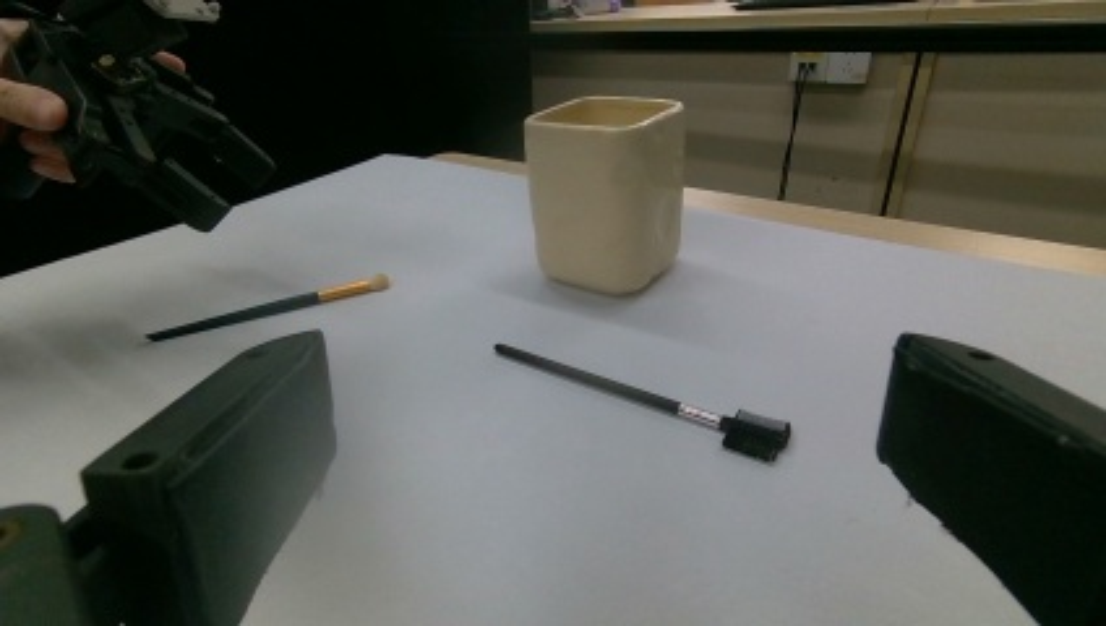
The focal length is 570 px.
<question>How wide should I open the fingers to get around the cream square cup?</question>
<answer>3.8 inches</answer>
<question>Distance of the cream square cup from the lens?</question>
<answer>12.4 inches</answer>
